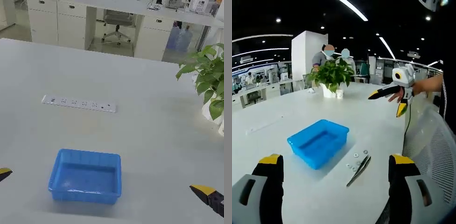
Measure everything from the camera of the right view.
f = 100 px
Estimate the distance between the camera and the tweezers located at column 359, row 170.
A. 6 cm B. 11 cm C. 44 cm D. 22 cm
D
Estimate the distance between the camera and the worktop located at column 255, row 135.
A. 30 cm B. 46 cm C. 71 cm
A
Estimate the distance between the camera and point column 337, row 118.
A. 49 cm B. 83 cm
A
